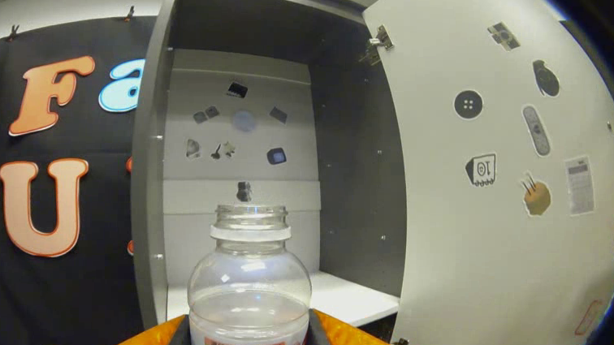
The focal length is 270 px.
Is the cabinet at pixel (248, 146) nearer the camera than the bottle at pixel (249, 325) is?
No.

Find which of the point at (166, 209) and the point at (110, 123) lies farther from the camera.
point at (110, 123)

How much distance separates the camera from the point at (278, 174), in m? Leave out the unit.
0.60

